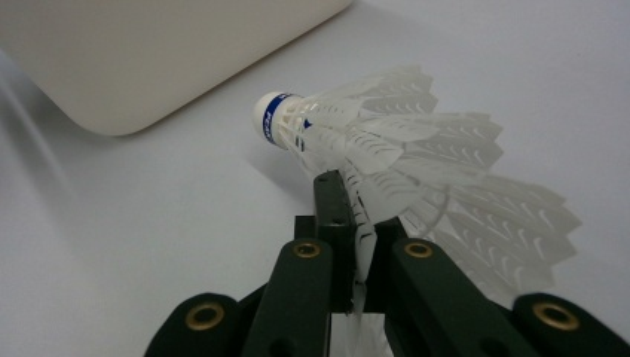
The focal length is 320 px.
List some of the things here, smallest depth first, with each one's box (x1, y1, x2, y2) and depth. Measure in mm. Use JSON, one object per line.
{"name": "white plastic object", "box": [254, 65, 579, 305], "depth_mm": 148}
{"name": "white plastic object", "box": [0, 0, 351, 135], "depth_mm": 168}

